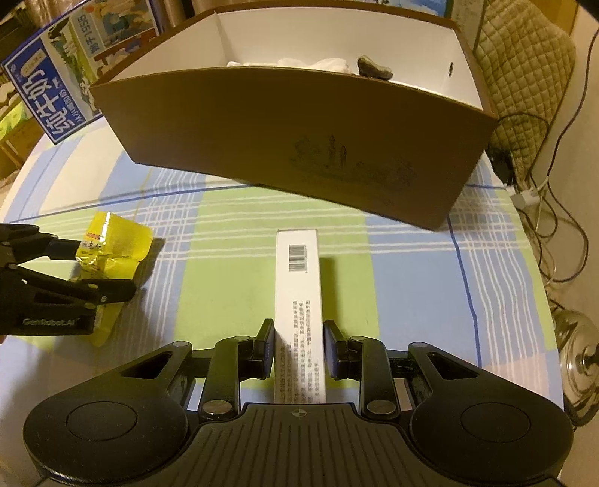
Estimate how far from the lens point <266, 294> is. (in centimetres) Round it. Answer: Point <266, 294> sits about 20 cm away.
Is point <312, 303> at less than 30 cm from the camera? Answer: Yes.
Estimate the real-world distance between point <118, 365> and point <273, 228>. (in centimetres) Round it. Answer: It comes to 17 cm.
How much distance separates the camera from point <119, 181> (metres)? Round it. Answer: It's roughly 0.27 m from the lens.
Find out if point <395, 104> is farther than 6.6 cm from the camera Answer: Yes.
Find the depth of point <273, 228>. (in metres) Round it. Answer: It's 0.23 m away.
